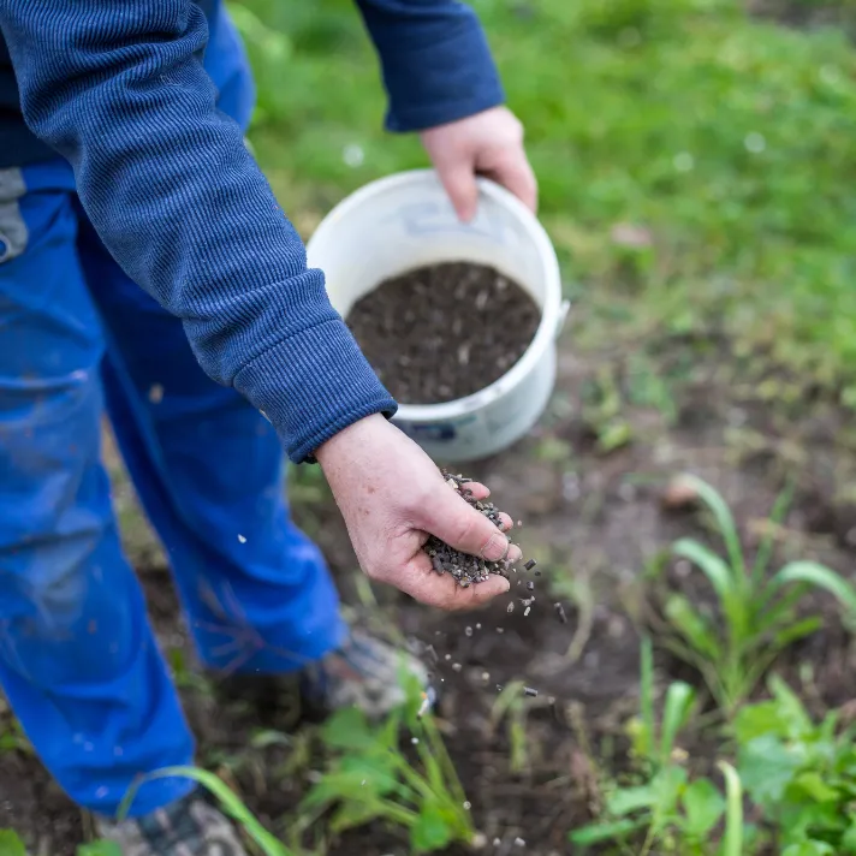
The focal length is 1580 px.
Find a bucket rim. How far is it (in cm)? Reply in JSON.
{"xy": [547, 308], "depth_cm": 137.7}
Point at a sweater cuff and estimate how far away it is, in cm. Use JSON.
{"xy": [314, 387], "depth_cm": 109.0}
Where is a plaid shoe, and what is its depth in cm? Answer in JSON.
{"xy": [176, 832], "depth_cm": 143.5}
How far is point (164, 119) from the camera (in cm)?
110.5
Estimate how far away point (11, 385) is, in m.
1.256
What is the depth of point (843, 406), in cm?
188.3
